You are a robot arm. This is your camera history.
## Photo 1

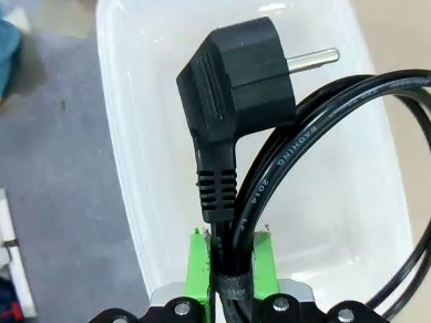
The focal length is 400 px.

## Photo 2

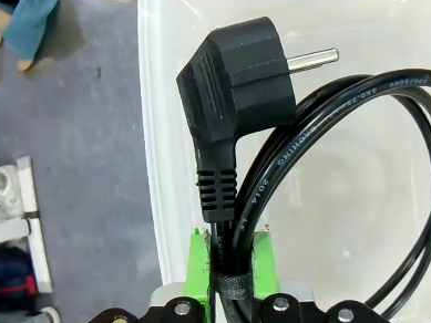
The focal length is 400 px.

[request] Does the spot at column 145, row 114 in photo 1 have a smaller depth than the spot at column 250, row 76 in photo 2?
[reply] No
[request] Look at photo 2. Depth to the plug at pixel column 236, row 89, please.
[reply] 113 mm
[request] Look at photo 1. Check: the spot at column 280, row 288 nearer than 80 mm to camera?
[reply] No
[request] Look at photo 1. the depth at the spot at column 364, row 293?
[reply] 387 mm
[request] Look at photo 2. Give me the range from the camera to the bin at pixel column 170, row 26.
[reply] 241 mm
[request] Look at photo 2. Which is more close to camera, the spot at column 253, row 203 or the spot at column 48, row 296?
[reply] The spot at column 253, row 203
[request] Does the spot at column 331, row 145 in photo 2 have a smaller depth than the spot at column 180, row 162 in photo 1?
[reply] Yes
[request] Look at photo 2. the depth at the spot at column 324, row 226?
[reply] 297 mm
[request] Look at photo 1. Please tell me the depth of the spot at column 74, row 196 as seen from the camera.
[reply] 1392 mm
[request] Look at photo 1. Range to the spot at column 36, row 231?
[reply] 1405 mm
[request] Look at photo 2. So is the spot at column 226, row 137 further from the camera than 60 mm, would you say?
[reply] Yes
